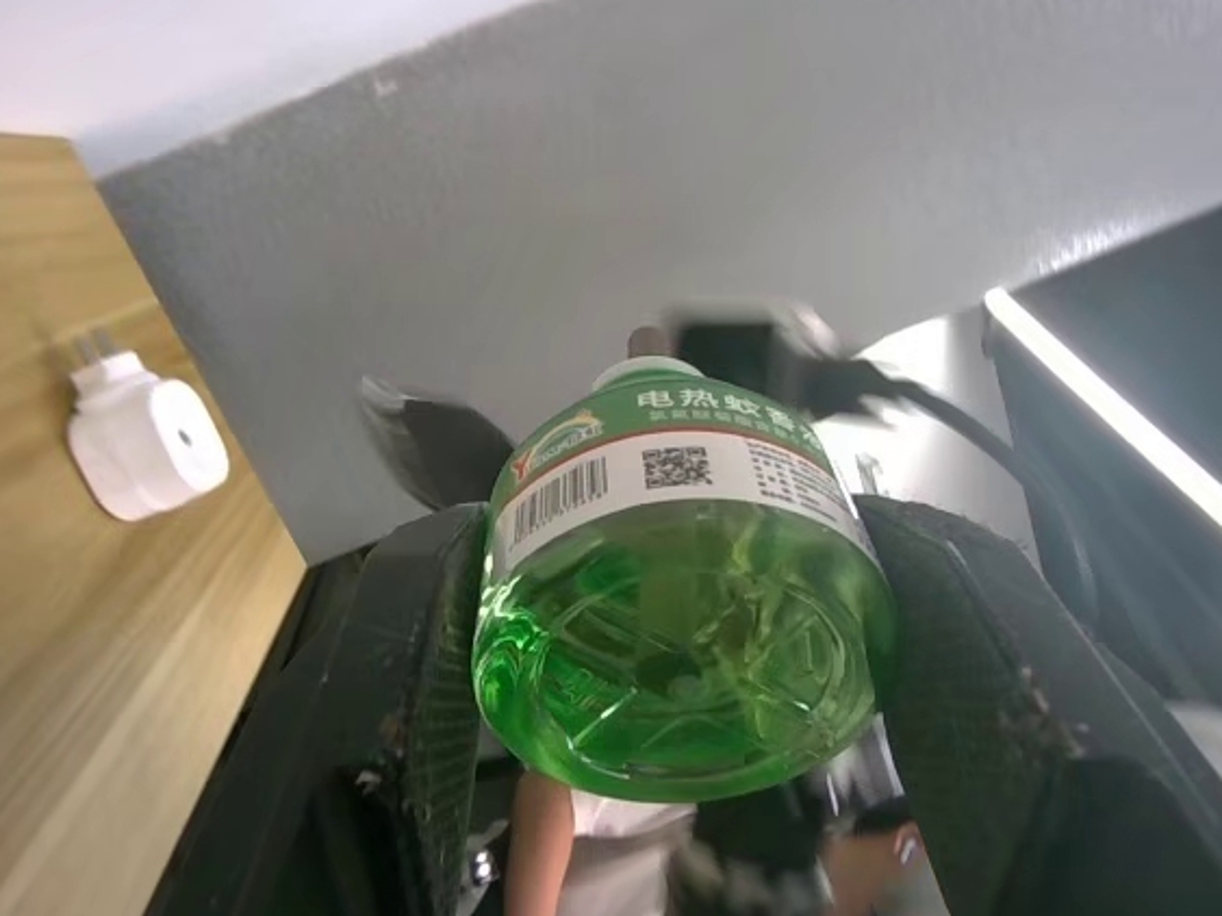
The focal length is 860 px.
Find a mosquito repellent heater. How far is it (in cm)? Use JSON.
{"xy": [148, 443], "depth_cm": 36.7}
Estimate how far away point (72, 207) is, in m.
0.45
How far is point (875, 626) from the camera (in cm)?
8.2
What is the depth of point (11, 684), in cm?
28.7
